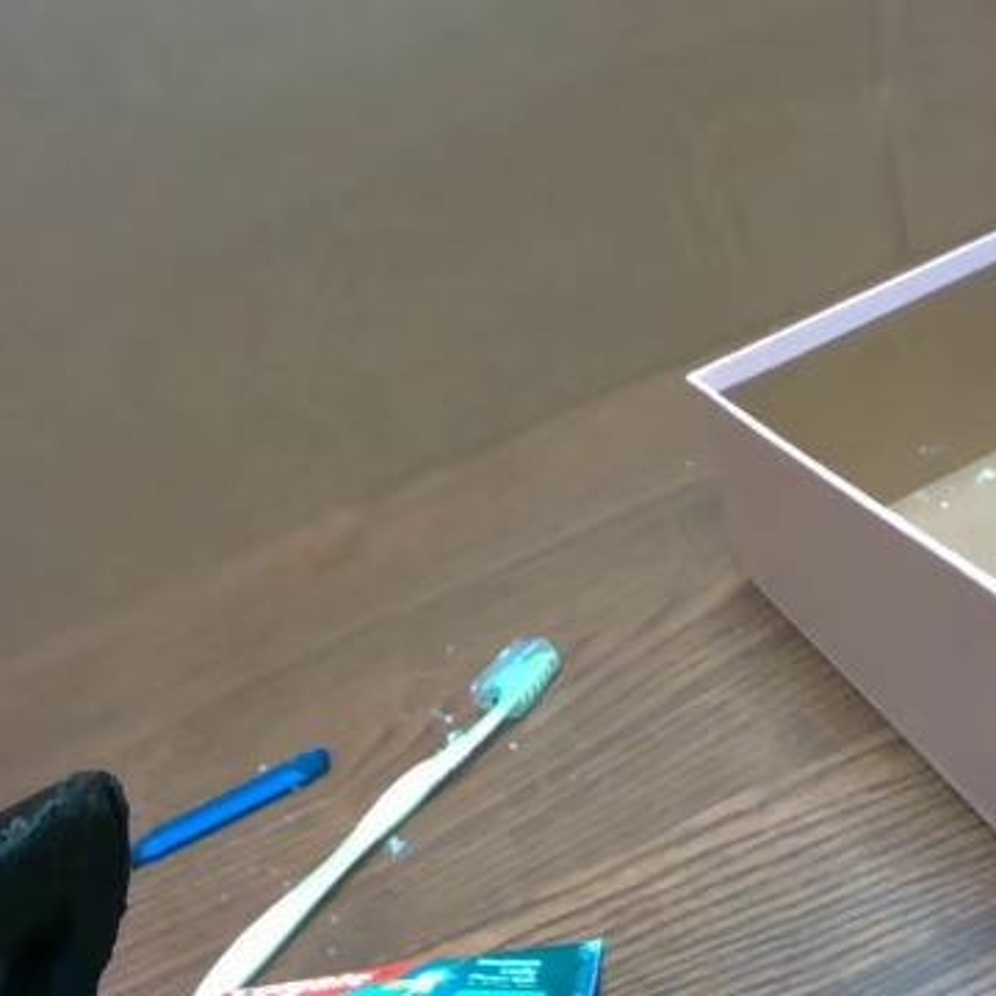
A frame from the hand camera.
Forward gap along the tool axis between gripper tips and the green toothbrush?
[1] 12.5 cm [2] 24.2 cm
2

what's the side-to-side gap from the fingers to the green toothbrush
[1] 2.8 cm to the right [2] 2.8 cm to the left
2

